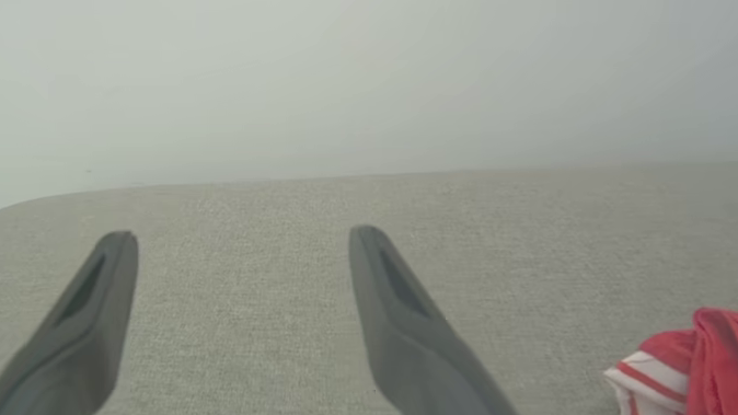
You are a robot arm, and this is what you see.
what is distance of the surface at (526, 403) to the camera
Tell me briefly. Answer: It's about 25.4 cm away.
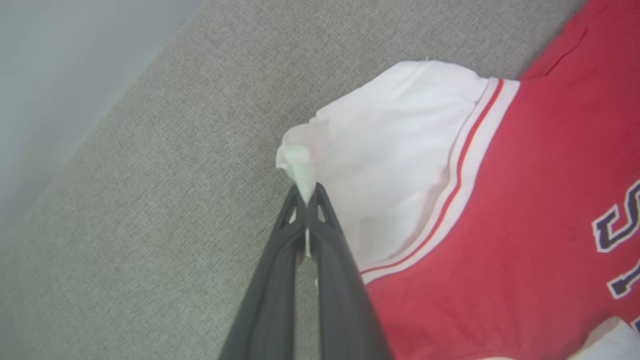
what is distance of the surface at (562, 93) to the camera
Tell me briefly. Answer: It's about 14.3 cm away.
